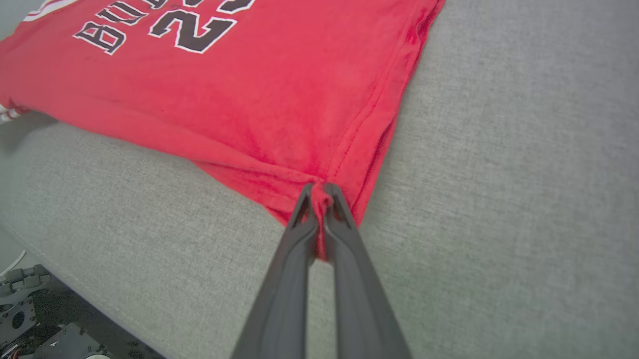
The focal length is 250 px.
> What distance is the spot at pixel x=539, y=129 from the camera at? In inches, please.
5.6
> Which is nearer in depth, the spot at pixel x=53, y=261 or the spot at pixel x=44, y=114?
spot at pixel x=53, y=261
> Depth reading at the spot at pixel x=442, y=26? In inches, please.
6.9
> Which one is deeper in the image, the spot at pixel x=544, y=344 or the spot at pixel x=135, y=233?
spot at pixel x=135, y=233
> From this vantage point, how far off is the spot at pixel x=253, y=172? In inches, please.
5.9
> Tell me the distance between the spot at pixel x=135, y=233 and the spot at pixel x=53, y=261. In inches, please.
2.8
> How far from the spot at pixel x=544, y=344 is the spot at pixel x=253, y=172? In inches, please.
6.7
